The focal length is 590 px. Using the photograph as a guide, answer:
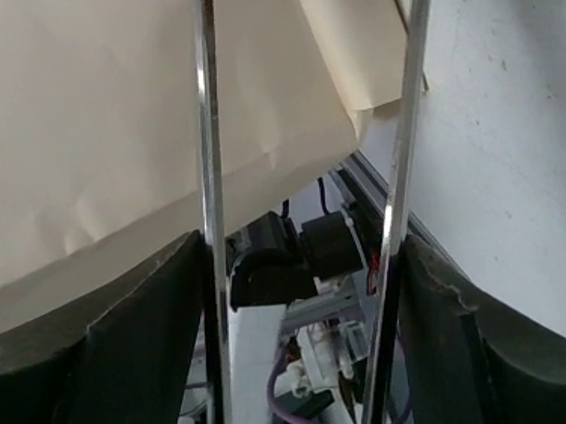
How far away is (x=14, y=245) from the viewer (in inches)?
10.93

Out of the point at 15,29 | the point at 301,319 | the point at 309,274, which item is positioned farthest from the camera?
the point at 301,319

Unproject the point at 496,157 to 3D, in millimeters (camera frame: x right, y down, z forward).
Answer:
(84, -22, 228)

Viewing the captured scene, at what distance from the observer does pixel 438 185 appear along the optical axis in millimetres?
316

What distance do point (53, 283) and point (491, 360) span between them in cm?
26.2

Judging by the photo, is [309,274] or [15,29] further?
[309,274]

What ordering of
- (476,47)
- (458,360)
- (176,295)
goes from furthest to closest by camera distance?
1. (476,47)
2. (176,295)
3. (458,360)

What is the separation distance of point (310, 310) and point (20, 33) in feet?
2.430

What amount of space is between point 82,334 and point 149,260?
0.038 meters

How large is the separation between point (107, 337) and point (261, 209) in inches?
9.21

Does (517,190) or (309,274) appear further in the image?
(309,274)

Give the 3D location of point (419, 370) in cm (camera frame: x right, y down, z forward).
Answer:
(2.7, 3.1, 11.7)

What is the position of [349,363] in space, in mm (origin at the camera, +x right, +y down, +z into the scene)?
(130, 291, 1148)

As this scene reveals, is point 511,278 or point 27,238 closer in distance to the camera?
point 511,278

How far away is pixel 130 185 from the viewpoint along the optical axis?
278 millimetres

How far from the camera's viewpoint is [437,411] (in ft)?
0.324

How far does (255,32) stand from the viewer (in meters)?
0.272

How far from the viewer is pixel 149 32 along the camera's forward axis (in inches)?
10.31

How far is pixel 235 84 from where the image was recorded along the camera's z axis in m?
0.276

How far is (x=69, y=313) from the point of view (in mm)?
97

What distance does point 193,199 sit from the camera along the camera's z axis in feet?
0.943

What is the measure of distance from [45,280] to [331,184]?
16.72 inches

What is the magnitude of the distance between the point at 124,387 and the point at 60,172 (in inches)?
7.88
